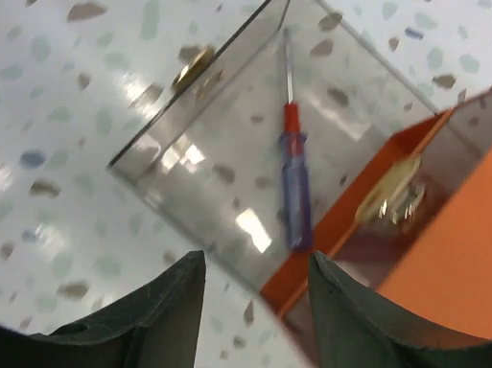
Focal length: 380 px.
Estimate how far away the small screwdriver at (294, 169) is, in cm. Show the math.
Physical size ≈ 17.0 cm
Endpoints: (284, 29), (300, 251)
Size in pixels = √((300 - 284)² + (251 - 29)²) = 223 px
Depth = focal length · physical size / size in pixels = 380 · 17.0 / 223 = 29.0 cm
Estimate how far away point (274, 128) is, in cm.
28.5
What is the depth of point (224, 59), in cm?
23.0
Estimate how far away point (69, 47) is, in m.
0.266
